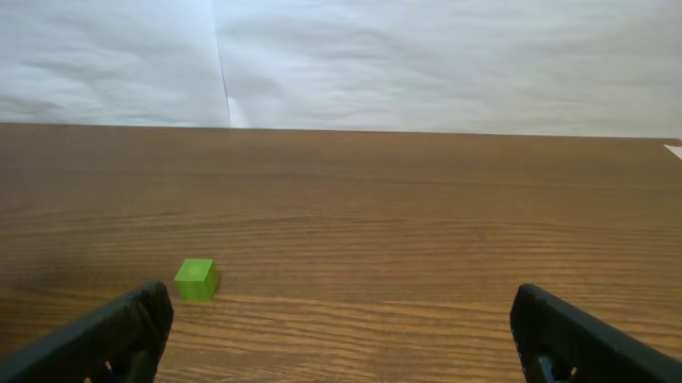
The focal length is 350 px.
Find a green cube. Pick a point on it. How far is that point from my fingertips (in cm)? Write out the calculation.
Where the fingertips would meet: at (340, 302), depth ≈ 9.9 cm
Green cube: at (197, 276), depth ≈ 29.8 cm
Forward = object depth − fingertip depth = 29.8 − 9.9 = 19.9 cm
Right of the fingertips ≈ -12.1 cm
Down from the fingertips ≈ 3.9 cm
Straight-line distance = √(forward² + right² + down²) = √(19.9² + (-12.1)² + 3.9²) = 23.6 cm
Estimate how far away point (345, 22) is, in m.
0.54
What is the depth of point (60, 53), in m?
0.59
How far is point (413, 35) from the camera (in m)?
0.55
